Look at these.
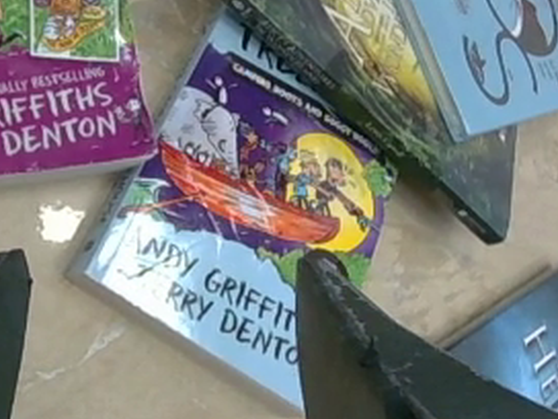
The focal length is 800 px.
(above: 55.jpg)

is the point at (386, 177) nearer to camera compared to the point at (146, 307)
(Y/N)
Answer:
N
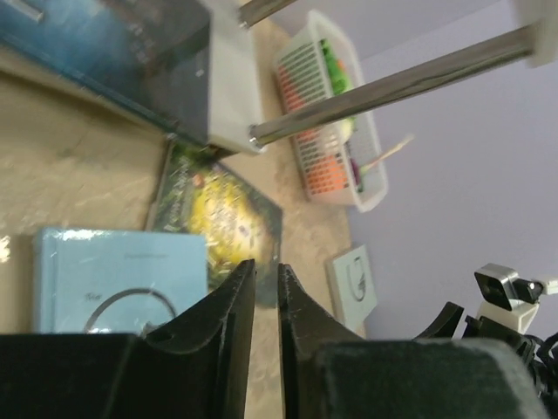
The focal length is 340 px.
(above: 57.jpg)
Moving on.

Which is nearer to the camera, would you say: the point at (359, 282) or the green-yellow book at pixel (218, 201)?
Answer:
The green-yellow book at pixel (218, 201)
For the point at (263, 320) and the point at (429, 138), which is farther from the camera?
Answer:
The point at (429, 138)
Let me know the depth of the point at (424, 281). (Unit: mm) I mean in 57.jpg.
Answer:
773 millimeters
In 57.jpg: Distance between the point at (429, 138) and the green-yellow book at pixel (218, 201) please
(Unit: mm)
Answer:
581 millimeters
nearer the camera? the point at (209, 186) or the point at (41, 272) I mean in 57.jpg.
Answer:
The point at (41, 272)
